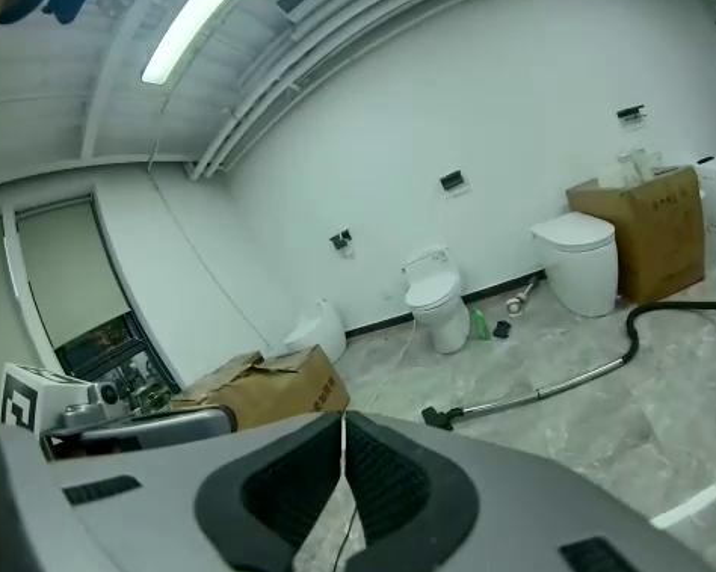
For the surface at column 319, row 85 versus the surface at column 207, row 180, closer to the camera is the surface at column 319, row 85.
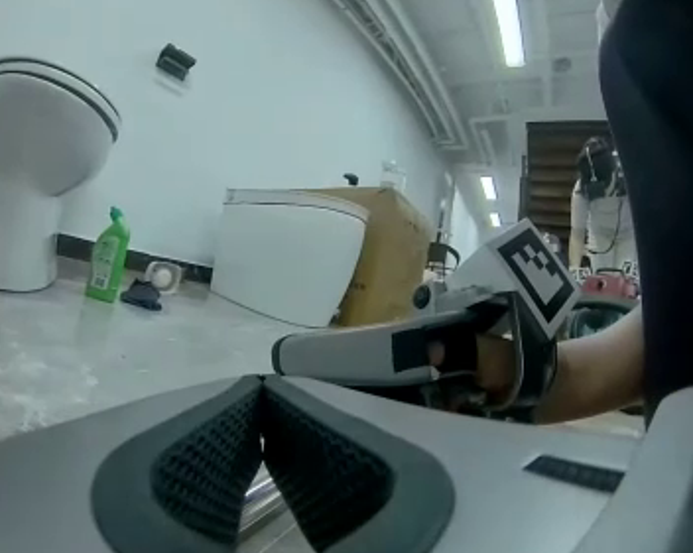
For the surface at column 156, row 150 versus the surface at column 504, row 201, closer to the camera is the surface at column 156, row 150.
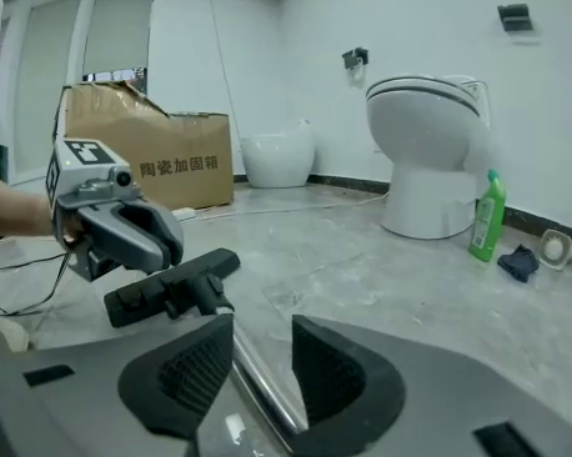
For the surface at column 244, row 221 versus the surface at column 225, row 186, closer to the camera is the surface at column 244, row 221.
